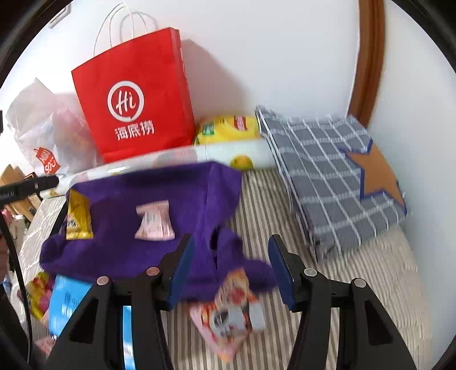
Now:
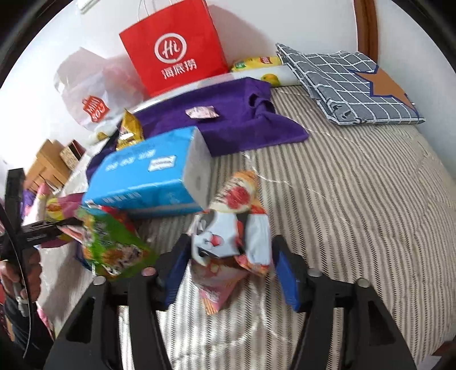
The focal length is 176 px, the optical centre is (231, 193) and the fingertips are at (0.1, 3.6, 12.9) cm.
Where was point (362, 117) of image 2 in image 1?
[345, 248]
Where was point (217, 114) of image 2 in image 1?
[172, 229]
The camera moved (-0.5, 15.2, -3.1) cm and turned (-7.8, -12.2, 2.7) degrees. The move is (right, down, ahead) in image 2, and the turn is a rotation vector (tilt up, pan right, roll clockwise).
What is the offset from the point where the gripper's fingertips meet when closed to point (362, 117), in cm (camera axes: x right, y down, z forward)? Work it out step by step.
Same point in image 1: (345, 248)
Lens distortion: too large to triangulate
Depth by eye ≈ 18.6 cm
Right of the camera ≈ 19.1 cm
Down from the camera ≈ -11.2 cm
From the fingertips = (right, down, depth) - fingertips = (19.1, -11.2, 18.6) - (0.1, 3.6, 12.9) = (19.0, -14.8, 5.7) cm
Between the fingers? no
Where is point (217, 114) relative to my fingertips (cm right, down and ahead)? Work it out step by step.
Same point in image 1: (172, 229)
Lens distortion: too large to triangulate
Depth by eye ≈ 27.1 cm
Right of the camera ≈ -2.3 cm
Down from the camera ≈ -13.3 cm
From the fingertips = (right, down, depth) - fingertips = (-2.3, -13.3, 27.1) - (0.1, 3.6, 12.9) = (-2.4, -16.9, 14.2) cm
Between the fingers? no
